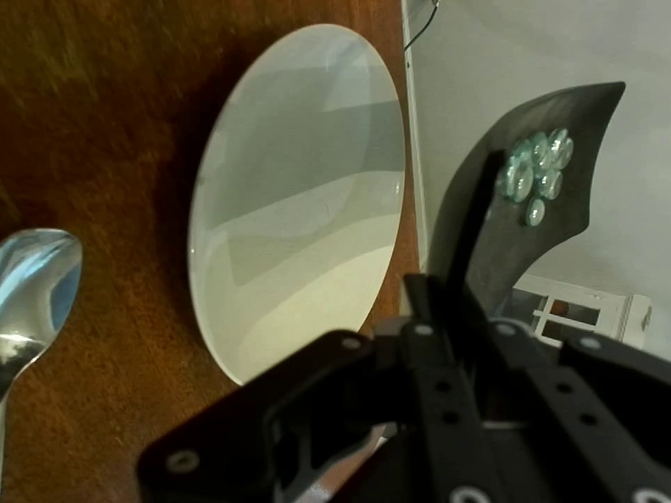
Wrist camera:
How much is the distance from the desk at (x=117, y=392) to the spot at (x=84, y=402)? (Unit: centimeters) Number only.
1.7

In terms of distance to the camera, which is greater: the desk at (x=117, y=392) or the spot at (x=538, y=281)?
spot at (x=538, y=281)

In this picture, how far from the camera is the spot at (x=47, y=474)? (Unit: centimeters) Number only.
22.4

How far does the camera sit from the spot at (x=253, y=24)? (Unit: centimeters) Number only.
26.7

